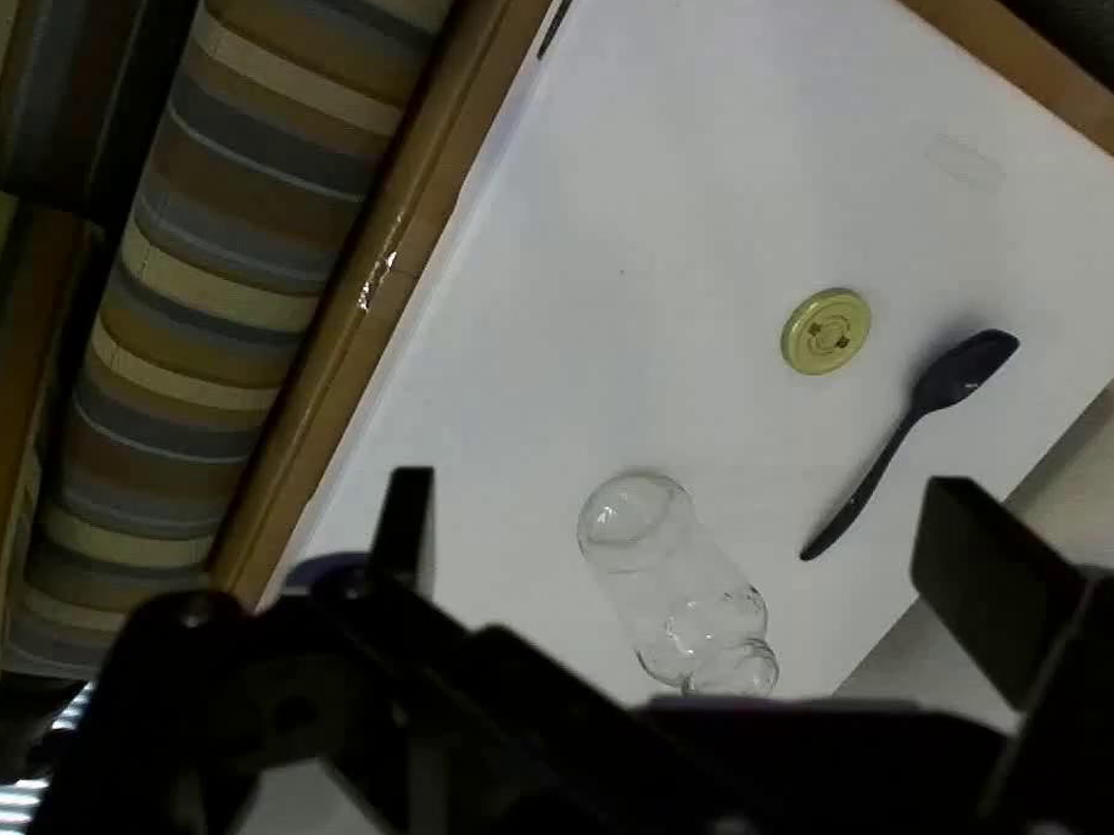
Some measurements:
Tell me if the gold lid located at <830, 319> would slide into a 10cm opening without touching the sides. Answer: yep
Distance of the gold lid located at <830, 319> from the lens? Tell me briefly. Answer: Somewhere near 63.5cm.
